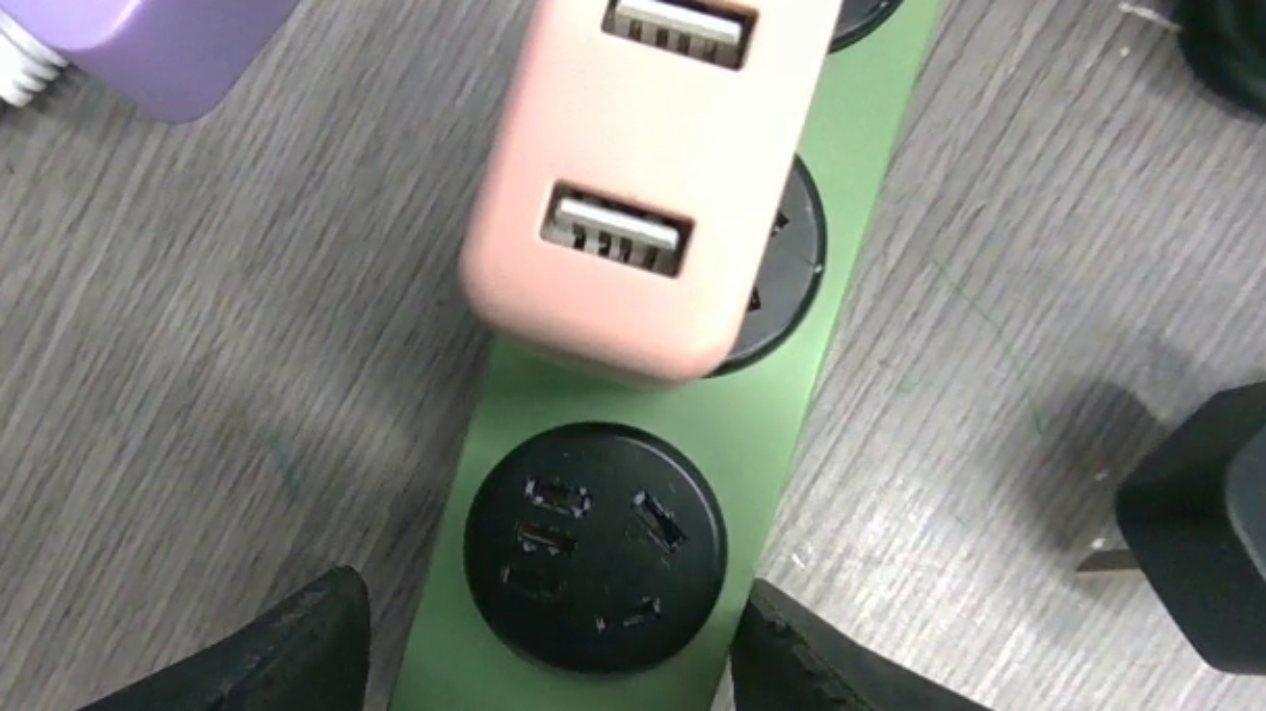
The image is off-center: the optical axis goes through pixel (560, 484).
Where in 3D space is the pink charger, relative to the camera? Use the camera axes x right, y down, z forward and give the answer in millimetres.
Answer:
(8, -26, 74)
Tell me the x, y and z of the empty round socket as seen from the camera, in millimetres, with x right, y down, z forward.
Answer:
(5, 8, 123)
